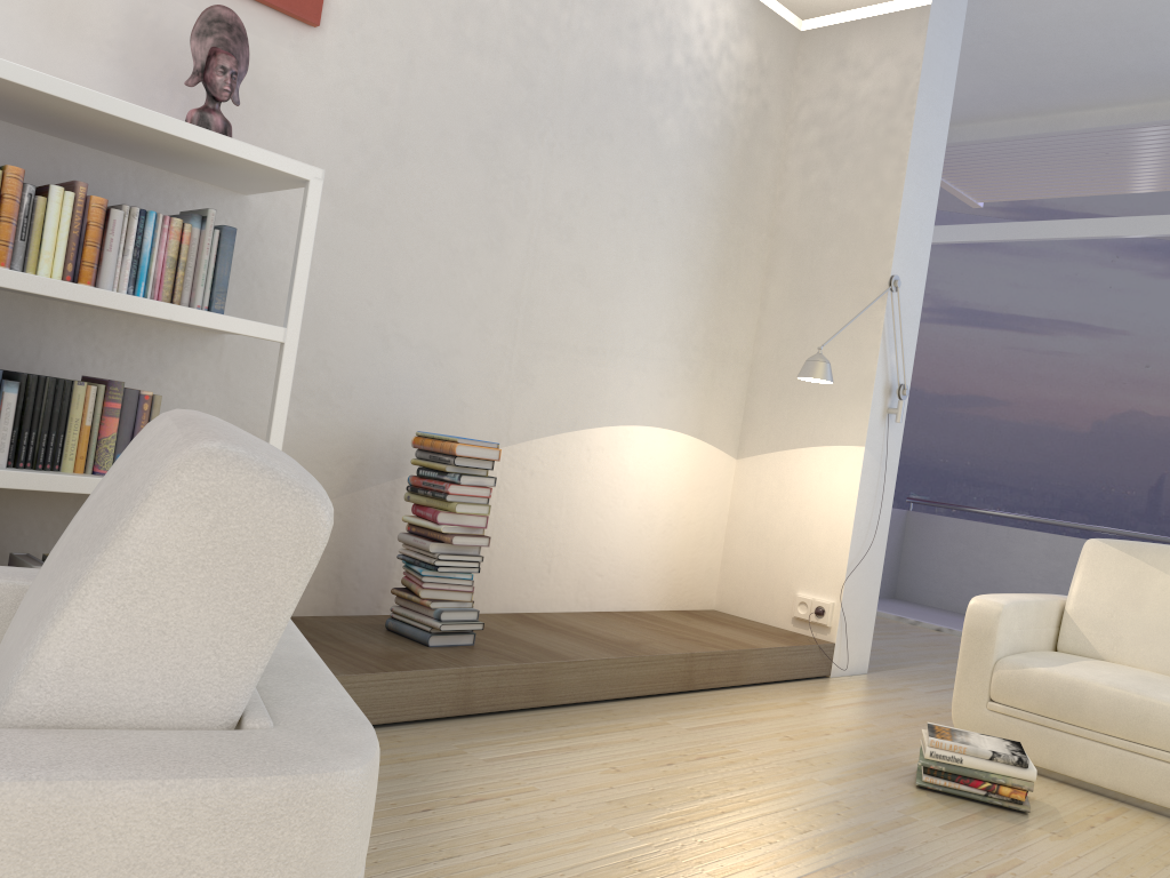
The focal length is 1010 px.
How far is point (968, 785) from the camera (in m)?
3.19
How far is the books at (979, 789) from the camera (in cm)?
319.4
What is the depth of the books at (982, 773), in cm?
319.4
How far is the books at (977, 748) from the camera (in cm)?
319.7
